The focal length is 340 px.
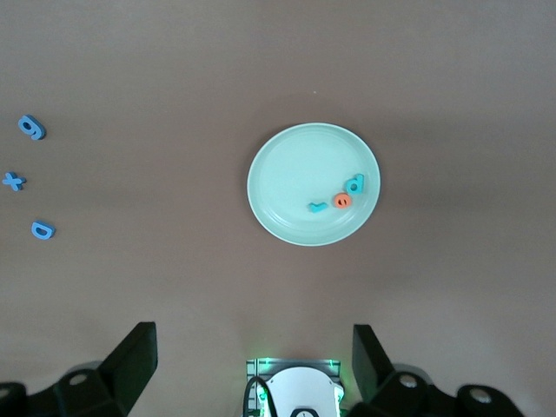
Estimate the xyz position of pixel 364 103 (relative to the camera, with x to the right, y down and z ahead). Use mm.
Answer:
(119, -149, 473)

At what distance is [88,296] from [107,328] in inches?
3.27

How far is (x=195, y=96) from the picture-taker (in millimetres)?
471

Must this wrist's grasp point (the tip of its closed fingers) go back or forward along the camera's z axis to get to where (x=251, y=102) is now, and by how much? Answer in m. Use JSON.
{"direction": "forward", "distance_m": 0.310}

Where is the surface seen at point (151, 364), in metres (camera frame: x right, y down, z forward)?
(-0.055, 0.066, 0.143)

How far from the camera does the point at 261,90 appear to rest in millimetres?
466

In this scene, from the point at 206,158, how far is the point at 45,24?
264mm

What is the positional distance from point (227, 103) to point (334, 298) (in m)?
0.391

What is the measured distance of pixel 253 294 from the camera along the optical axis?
0.624 meters

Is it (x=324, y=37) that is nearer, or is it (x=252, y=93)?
(x=324, y=37)

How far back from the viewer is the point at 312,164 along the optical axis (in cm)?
50.9

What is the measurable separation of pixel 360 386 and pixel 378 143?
414 mm

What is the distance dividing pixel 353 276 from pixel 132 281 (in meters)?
0.401

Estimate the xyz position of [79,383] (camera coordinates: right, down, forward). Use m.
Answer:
(-0.062, 0.054, 0.103)

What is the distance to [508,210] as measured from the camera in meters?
0.540

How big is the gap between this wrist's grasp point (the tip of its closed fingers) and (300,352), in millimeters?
576

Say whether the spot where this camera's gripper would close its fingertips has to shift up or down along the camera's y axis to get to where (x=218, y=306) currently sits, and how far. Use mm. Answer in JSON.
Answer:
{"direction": "down", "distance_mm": 123}

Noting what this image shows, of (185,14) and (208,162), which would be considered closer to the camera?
(185,14)

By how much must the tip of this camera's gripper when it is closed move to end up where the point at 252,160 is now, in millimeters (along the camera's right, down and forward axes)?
(-31, -135, 346)

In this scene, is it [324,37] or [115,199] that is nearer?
[324,37]

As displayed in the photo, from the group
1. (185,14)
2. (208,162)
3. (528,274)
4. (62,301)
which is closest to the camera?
(185,14)

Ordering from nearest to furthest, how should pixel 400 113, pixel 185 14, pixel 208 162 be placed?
pixel 185 14 < pixel 400 113 < pixel 208 162

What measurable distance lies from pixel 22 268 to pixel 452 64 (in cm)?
77.6

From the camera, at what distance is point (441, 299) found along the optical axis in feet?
2.038

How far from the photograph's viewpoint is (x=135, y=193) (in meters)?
0.536

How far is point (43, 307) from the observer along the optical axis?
2.099 ft

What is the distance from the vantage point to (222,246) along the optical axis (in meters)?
0.578
